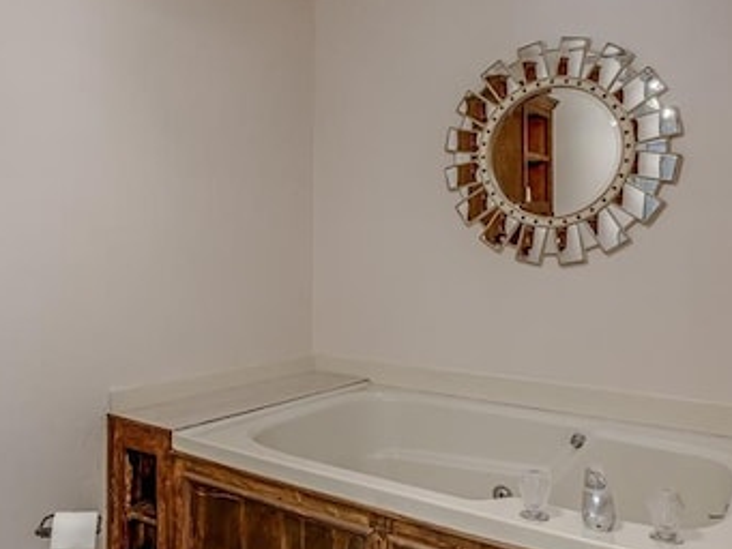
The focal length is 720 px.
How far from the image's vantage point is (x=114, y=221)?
2.51 m

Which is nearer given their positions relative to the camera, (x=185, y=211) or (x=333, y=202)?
(x=185, y=211)

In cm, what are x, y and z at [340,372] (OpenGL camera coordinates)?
(-13, -46, -339)

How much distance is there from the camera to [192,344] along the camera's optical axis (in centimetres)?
283

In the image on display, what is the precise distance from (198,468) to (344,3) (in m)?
2.23

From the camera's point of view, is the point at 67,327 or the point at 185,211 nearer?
the point at 67,327

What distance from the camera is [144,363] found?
2638mm

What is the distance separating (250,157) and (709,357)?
192cm

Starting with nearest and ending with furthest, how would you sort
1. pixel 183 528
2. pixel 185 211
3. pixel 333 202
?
pixel 183 528
pixel 185 211
pixel 333 202

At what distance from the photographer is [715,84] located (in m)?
2.49

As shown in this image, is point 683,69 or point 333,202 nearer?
point 683,69

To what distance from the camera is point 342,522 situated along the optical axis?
6.43 feet

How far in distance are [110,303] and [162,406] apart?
433 millimetres

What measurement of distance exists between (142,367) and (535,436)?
4.89 ft

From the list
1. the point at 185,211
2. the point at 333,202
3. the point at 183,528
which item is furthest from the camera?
the point at 333,202

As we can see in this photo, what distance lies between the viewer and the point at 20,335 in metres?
2.21

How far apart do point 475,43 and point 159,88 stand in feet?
4.25

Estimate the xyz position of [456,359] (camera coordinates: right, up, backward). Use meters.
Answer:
(0.37, -0.36, -3.09)

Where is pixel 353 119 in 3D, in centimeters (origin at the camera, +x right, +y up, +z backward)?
(-7, 73, -333)

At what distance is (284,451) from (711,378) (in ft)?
4.89

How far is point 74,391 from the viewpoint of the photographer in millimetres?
2379

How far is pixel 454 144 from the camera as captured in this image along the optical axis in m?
3.03

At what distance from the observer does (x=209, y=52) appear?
2.87 m
